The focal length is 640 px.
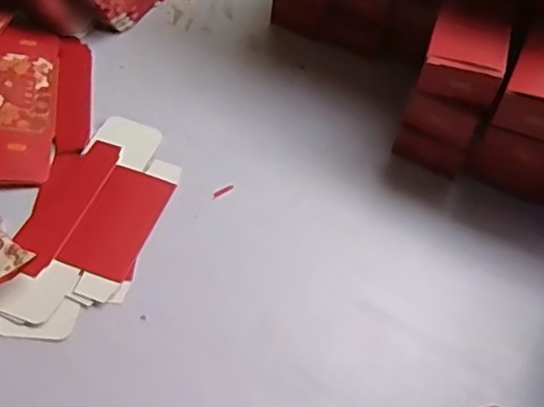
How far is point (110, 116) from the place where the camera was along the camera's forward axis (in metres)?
0.504

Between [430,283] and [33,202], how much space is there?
0.945 ft

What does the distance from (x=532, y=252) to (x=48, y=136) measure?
1.210ft

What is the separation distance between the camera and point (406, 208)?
1.602 feet

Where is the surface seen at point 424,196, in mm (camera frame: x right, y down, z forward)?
(114, -6, 496)

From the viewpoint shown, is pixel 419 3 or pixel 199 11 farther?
pixel 199 11

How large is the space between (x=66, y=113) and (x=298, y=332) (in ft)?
0.840

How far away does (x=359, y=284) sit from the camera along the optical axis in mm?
443

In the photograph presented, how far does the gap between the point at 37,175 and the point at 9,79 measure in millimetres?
101

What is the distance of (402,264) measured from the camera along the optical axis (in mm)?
458

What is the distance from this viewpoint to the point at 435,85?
45.4cm

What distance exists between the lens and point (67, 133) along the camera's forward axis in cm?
49.3

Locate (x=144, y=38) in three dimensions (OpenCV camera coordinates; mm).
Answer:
(-117, -152, 574)

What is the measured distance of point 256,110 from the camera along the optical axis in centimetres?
52.6

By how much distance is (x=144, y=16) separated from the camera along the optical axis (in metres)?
0.593

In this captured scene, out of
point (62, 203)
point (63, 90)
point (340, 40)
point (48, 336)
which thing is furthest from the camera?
point (340, 40)

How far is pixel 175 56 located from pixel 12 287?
256 mm

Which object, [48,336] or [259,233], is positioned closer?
[48,336]

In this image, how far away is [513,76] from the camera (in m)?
0.437

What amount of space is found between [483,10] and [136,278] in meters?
0.314

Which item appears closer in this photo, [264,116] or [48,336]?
[48,336]

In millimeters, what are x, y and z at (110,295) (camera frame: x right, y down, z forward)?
(-106, 60, 412)

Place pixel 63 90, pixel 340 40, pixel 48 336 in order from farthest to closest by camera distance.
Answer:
pixel 340 40
pixel 63 90
pixel 48 336
